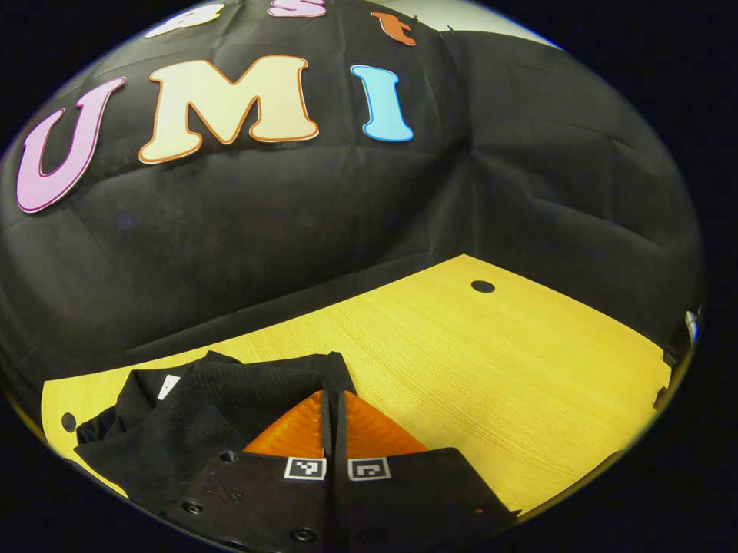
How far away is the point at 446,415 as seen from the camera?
0.700ft

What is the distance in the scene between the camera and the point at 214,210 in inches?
13.60

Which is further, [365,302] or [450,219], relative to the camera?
[450,219]

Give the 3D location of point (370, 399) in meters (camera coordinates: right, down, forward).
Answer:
(0.006, 0.156, 0.242)

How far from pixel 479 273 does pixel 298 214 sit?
0.421 metres

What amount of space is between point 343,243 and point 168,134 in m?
0.459

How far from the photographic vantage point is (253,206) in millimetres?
391

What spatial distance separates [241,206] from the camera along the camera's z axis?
0.377m

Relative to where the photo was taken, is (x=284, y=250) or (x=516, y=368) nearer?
(x=516, y=368)

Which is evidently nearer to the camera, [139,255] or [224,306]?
[139,255]

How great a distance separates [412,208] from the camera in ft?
2.138

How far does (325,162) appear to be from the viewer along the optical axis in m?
0.450

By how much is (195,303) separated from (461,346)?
463 millimetres

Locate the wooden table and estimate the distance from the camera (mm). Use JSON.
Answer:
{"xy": [460, 353], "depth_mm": 301}

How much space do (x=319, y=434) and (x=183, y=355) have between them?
34.5cm

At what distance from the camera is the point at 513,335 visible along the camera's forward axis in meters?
0.328

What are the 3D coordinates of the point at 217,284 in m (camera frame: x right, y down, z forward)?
(-0.281, 0.017, 0.392)

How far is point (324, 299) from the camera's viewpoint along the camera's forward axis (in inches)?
22.72
